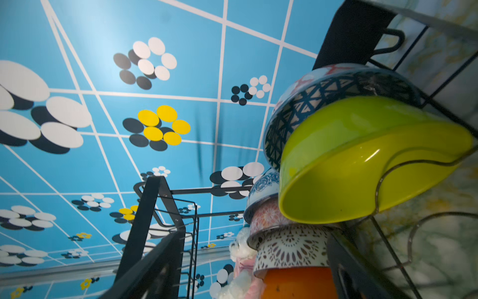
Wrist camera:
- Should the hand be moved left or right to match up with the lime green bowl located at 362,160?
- Should be right.
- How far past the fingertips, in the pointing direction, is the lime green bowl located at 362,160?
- Looks like 7 cm.
